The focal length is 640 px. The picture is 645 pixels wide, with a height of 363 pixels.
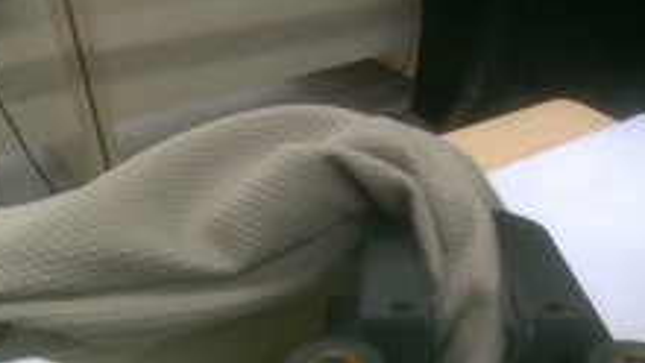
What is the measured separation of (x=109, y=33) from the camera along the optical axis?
1.455m

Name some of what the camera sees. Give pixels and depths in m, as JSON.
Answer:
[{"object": "textured cloth", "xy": [209, 226], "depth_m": 0.098}]

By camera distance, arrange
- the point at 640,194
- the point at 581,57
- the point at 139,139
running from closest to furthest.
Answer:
1. the point at 640,194
2. the point at 581,57
3. the point at 139,139

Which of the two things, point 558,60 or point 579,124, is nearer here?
point 579,124

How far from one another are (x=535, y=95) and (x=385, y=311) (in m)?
1.517

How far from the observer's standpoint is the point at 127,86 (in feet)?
5.012

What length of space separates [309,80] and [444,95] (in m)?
0.686

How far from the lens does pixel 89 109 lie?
1.491 m

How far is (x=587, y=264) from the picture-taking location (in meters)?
0.437

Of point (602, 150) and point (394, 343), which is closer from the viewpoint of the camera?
point (394, 343)

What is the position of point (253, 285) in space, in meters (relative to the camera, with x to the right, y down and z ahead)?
(-0.011, 0.016, 0.100)

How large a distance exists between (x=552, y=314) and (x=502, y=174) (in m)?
0.488

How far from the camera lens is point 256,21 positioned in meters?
1.630

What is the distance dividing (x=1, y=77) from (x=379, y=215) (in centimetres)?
141.0

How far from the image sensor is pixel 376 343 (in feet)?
0.244

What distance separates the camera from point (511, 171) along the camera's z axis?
21.50 inches

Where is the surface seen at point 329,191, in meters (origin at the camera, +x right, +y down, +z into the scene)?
(0.001, 0.002, 0.097)

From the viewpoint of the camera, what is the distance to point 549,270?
8.4 centimetres
